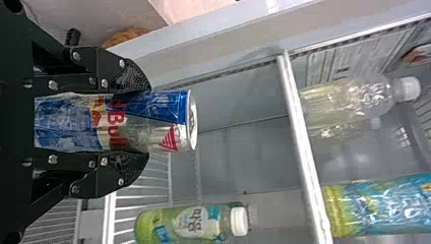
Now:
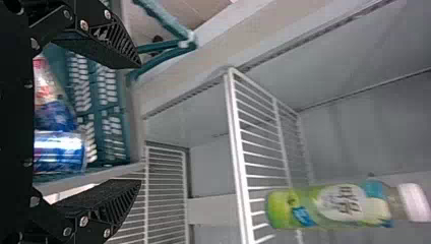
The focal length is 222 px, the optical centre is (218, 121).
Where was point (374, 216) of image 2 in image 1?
[210, 233]
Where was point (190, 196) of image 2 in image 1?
[85, 208]
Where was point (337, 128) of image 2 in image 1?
[226, 151]
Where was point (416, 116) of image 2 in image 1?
[278, 148]
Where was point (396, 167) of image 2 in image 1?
[262, 187]
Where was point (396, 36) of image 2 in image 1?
[257, 90]
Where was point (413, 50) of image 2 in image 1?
[272, 100]
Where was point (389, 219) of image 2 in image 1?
[220, 235]
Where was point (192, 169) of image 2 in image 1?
hidden
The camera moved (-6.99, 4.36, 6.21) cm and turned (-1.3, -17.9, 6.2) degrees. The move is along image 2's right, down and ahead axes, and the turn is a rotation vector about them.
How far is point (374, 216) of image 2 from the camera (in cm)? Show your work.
Match in image 1: (210, 233)
Lens distortion: small
Corrected for the turn = (210, 233) rotated by (1.3, 17.9, -6.2) degrees = (293, 228)
Parallax in x = 293 - 374 = -81 px
Pixels from centre = 293 - 218 = 75 px
Depth = (focal length * move right - pixels from centre * move ahead) / parallax = (222 * (-6.99) - 75 * 6.21) / (-81) = (-1551.78 - 465.75) / (-81) = -2017.53 / (-81) = 24.9 cm
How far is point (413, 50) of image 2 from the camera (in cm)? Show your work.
Match in image 1: (272, 100)
Lens distortion: small
Corrected for the turn = (272, 100) rotated by (1.3, 17.9, -6.2) degrees = (351, 81)
Parallax in x = 351 - 413 = -62 px
Pixels from centre = 351 - 218 = 133 px
Depth = (focal length * move right - pixels from centre * move ahead) / parallax = (222 * (-6.99) - 133 * 6.21) / (-62) = (-1551.78 - 825.93) / (-62) = -2377.71 / (-62) = 38.4 cm
